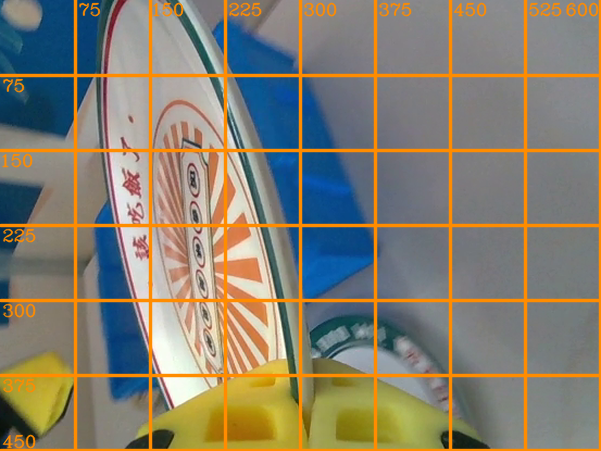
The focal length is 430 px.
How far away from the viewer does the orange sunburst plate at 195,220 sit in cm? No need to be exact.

15

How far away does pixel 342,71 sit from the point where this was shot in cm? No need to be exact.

39

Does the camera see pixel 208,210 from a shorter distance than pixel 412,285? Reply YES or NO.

YES

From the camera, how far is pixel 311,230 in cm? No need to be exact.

28

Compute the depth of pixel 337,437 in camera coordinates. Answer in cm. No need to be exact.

6

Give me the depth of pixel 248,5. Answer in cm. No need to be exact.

51

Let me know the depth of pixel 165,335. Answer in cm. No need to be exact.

20

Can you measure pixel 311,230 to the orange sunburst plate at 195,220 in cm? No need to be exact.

13

